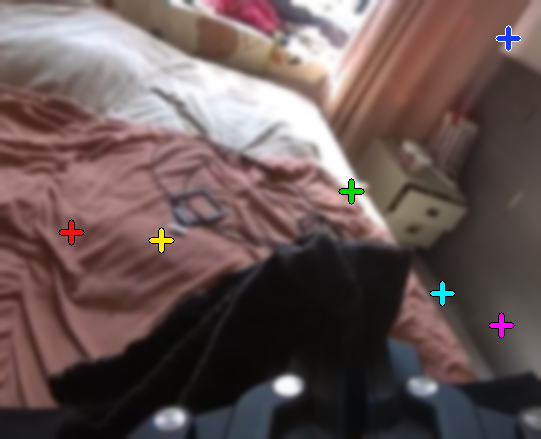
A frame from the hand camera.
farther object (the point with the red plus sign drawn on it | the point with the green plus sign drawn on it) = point with the green plus sign drawn on it
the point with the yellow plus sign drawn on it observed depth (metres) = 0.65
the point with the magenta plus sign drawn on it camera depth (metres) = 1.34
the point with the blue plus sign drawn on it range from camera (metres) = 1.52
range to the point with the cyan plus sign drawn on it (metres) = 1.60
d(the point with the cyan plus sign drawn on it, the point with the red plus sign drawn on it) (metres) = 1.55
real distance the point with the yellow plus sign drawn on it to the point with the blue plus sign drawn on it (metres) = 1.92
